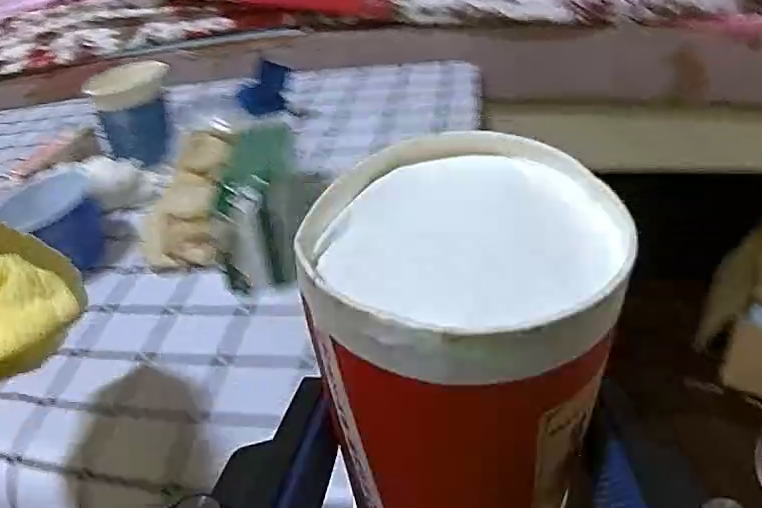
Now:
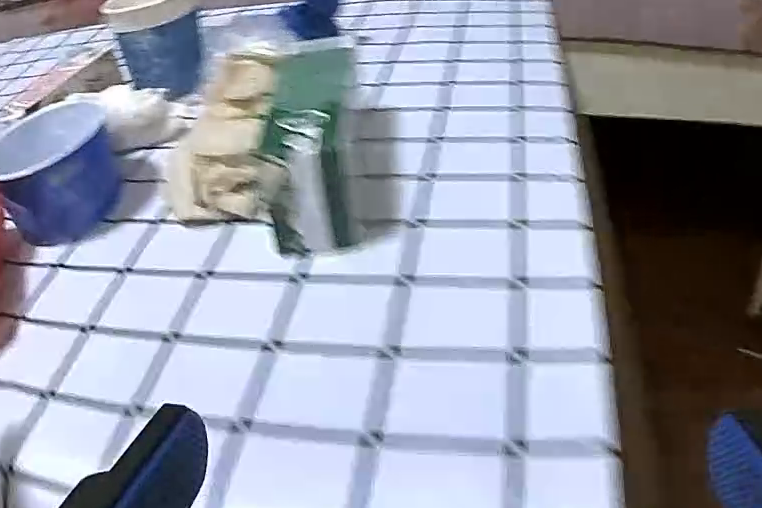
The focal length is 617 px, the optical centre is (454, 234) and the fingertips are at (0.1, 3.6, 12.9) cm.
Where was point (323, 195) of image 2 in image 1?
[262, 246]
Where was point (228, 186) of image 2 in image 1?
[191, 240]
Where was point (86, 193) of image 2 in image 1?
[75, 247]
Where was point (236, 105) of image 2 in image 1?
[197, 173]
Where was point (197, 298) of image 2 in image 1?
[168, 328]
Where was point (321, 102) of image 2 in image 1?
[261, 170]
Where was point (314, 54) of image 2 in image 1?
[260, 130]
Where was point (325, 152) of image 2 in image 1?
[263, 212]
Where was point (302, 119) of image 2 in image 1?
[246, 185]
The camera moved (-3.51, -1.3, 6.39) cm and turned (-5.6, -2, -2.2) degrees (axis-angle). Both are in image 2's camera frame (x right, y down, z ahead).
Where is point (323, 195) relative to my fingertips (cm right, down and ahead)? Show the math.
In image 1: (262, 246)
Lens distortion: too large to triangulate
Depth by eye ≈ 24.9 cm
Right of the camera = (x - centre x) * depth / focal length = (323 - 454) * 24.9 / 617 = -5.3 cm
Down from the camera = (y - centre y) * depth / focal length = (195 - 234) * 24.9 / 617 = -1.6 cm
From the fingertips = (right, down, depth) - fingertips = (-5.3, -1.6, 24.9) - (0.1, 3.6, 12.9) = (-5.4, -5.2, 12.0) cm
Is that point where the fingertips would close? no
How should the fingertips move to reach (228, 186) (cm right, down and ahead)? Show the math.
In image 1: (191, 240)
Lens distortion: too large to triangulate
Depth by eye ≈ 28.9 cm
Right of the camera ≈ -11.2 cm
Down from the camera ≈ -2.4 cm
From the fingertips = (right, down, depth) - fingertips = (-11.2, -2.4, 28.9) - (0.1, 3.6, 12.9) = (-11.3, -6.0, 16.0) cm
Is that point where the fingertips would close? no
